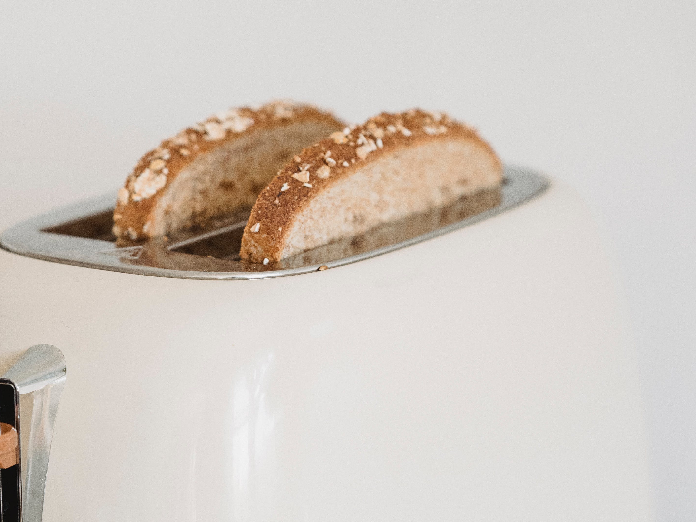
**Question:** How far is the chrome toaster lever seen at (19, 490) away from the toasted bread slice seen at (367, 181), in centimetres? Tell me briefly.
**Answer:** It comes to 17.7 centimetres.

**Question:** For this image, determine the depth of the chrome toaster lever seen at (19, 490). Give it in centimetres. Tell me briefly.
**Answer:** 70.6 centimetres or so.

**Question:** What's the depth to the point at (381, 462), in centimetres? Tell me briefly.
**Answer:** Roughly 71.4 centimetres from the viewpoint.

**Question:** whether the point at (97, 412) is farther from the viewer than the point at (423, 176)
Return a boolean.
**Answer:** False

